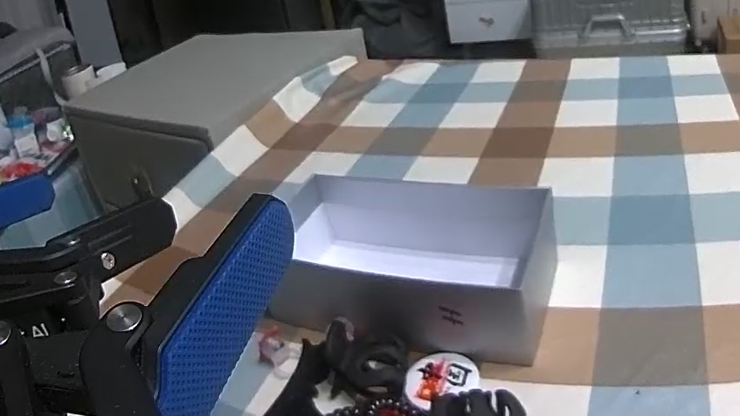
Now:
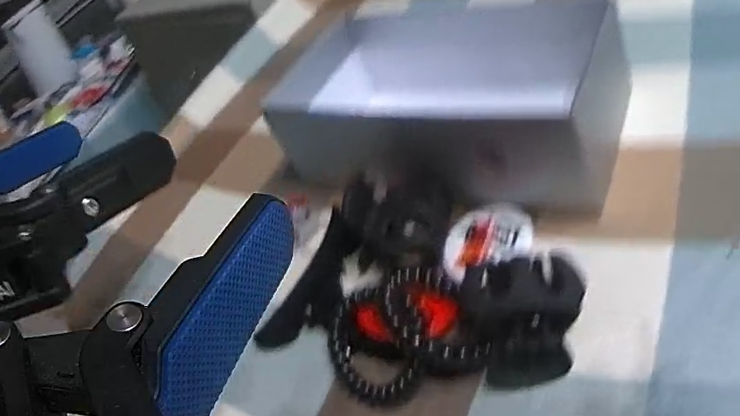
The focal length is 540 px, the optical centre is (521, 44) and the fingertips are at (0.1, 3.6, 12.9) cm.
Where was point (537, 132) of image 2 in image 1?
[488, 298]
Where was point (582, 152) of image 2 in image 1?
[523, 315]
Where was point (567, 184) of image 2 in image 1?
[508, 339]
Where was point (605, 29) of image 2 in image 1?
[544, 218]
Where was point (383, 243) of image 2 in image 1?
[355, 375]
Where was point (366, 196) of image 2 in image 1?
[341, 333]
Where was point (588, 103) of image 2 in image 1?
[530, 278]
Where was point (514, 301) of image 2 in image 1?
out of view
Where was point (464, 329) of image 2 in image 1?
out of view
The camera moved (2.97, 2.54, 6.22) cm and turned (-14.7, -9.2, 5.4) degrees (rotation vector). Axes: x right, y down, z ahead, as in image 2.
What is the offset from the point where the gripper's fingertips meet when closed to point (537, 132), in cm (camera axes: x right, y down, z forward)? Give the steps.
In image 1: (488, 298)
Lens distortion: large, but it has little effect on this depth
Without the rotation = (488, 298) rotated by (14.7, 9.2, -5.4) degrees = (591, 143)
Shift in x = 591 - 537 = 54 px
Pixels from centre = 591 - 521 = 70 px
Depth = (focal length × move right - pixels from centre × move ahead) / shift = (540 × 2.97 - 70 × 6.22) / 54 = (1603.8 - 435.4) / 54 = 1168.4 / 54 = 21.6 cm
Right of the camera = (x - centre x) × depth / focal length = (537 - 521) × 21.6 / 540 = 0.6 cm
Down from the camera = (y - centre y) × depth / focal length = (132 - 44) × 21.6 / 540 = 3.5 cm
Offset = (right, down, depth) - fingertips = (0.6, 3.5, 21.6) - (0.1, 3.6, 12.9) = (0.5, -0.1, 8.7) cm
Between the fingers? no
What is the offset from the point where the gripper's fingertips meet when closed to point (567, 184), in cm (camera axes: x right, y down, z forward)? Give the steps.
In image 1: (508, 339)
Lens distortion: large, but it has little effect on this depth
Without the rotation = (508, 339) rotated by (14.7, 9.2, -5.4) degrees = (612, 176)
Shift in x = 612 - 567 = 45 px
Pixels from centre = 612 - 521 = 91 px
Depth = (focal length × move right - pixels from centre × move ahead) / shift = (540 × 2.97 - 91 × 6.22) / 45 = (1603.8 - 566.02) / 45 = 1037.78 / 45 = 23.1 cm
Right of the camera ≈ 2.0 cm
Down from the camera ≈ 6.2 cm
Offset = (right, down, depth) - fingertips = (2.0, 6.2, 23.1) - (0.1, 3.6, 12.9) = (1.9, 2.6, 10.2) cm
Between the fingers? no
